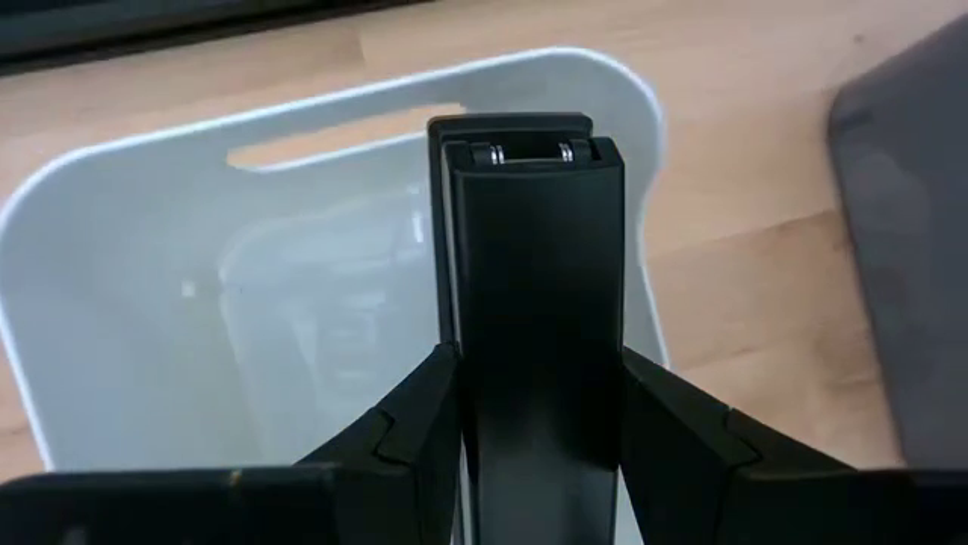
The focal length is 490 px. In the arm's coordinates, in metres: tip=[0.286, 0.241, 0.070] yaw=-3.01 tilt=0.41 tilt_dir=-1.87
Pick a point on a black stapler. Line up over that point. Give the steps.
Black stapler: pixel (531, 227)
Going straight down, the gripper lands at: (533, 362)
Gap right in the image ≈ -0.007 m
Gap up in the image ≈ 0.027 m
Image right, in the arm's axes = (cos(yaw), sin(yaw)) = (cos(-3.01), sin(-3.01)) = (-0.991, -0.131)
Image up, in the arm's axes = (-sin(yaw), cos(yaw)) = (0.131, -0.991)
Move = gap right × image right + gap up × image up = -0.007 × (-0.991, -0.131) + 0.027 × (0.131, -0.991) = (0.010, -0.026) m
New position = tip + move = (0.286, 0.241) + (0.010, -0.026) = (0.296, 0.215) m
Distance to move = √(0.010² + (-0.026)²) = 0.028 m
Already lined up (within 0.02 m)? 0.028 ≥ 0.02, so no
